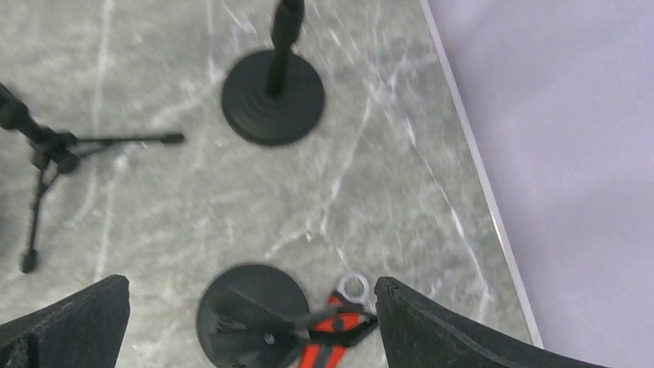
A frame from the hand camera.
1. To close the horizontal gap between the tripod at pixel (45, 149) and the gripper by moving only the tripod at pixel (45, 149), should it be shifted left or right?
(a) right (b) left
a
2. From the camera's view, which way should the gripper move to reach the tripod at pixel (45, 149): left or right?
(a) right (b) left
b
